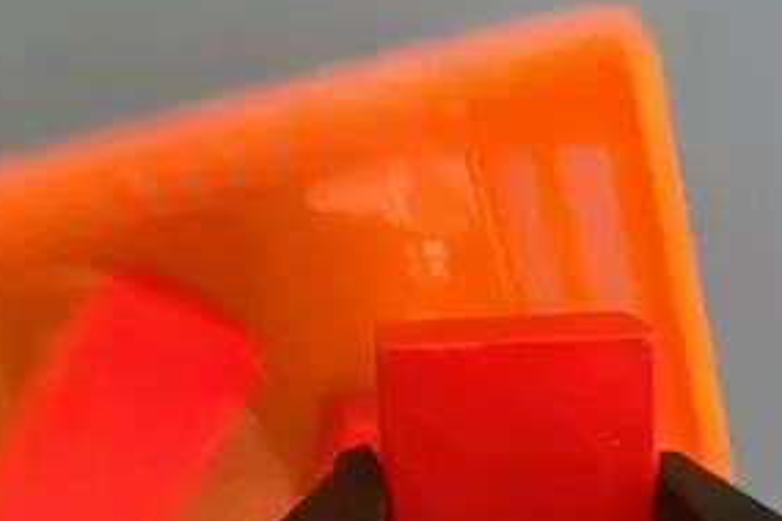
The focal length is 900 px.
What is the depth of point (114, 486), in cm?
15.2
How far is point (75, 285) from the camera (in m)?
0.170
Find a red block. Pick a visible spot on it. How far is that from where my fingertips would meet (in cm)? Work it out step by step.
Where the fingertips would meet: pixel (509, 489), depth ~ 10.9 cm
Red block: pixel (141, 387), depth ~ 14.9 cm
Ahead = object depth - fingertip depth = 14.9 - 10.9 = 4.0 cm
Right of the fingertips ~ -5.7 cm
Down from the fingertips ~ -1.0 cm
Distance = sqrt(ahead**2 + right**2 + down**2) = sqrt(4.0**2 + (-5.7)**2 + (-1.0)**2) = 7.0 cm
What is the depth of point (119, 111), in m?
0.168
